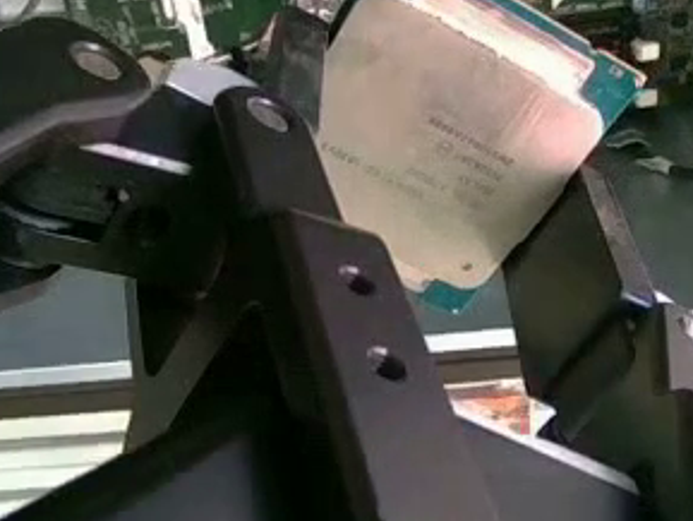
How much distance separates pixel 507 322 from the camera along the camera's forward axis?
28.3 cm

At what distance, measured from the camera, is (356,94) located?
0.450 feet

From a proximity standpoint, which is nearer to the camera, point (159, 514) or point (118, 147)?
point (159, 514)

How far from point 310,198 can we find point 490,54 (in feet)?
0.152

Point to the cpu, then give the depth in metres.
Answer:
[454, 128], 0.140 metres

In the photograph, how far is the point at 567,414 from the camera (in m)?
0.125

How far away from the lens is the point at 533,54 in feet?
0.446

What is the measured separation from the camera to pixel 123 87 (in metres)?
0.103

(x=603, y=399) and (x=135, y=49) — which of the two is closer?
(x=603, y=399)

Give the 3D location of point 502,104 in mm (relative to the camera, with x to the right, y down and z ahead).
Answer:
(23, -23, 137)

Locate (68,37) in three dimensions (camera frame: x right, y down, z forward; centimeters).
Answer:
(-3.1, -2.5, 10.6)

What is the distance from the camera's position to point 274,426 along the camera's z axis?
77 mm

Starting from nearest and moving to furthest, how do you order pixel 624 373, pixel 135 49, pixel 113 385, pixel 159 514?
pixel 159 514, pixel 624 373, pixel 113 385, pixel 135 49

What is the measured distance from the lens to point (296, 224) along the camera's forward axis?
9.0 cm

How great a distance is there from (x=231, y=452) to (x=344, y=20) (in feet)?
0.256

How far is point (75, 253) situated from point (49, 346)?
0.218m

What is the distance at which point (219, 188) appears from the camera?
0.105m

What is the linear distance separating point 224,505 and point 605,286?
7.5 cm
